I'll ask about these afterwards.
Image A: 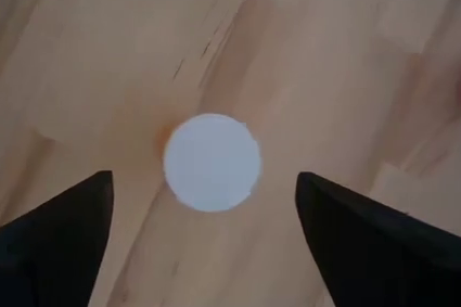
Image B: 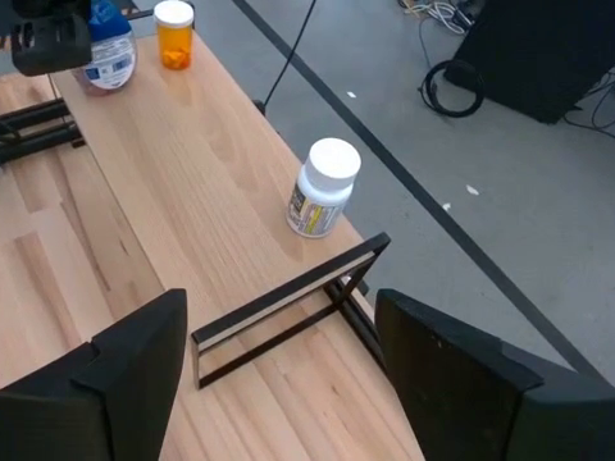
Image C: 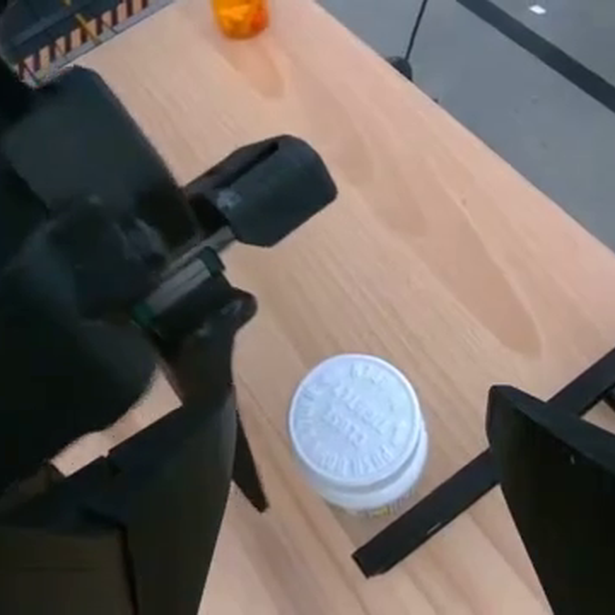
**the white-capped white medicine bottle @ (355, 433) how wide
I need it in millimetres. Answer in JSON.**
{"estimate_mm": 44}

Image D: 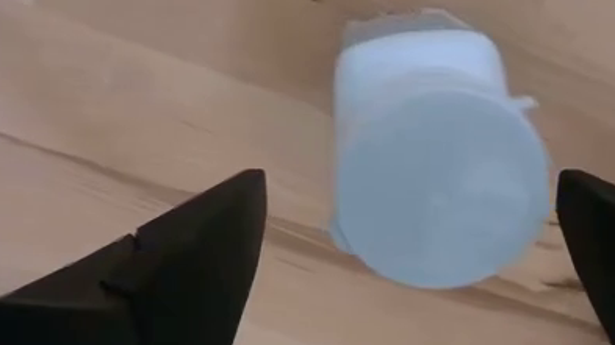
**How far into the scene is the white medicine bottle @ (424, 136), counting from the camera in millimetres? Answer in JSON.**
{"estimate_mm": 89}

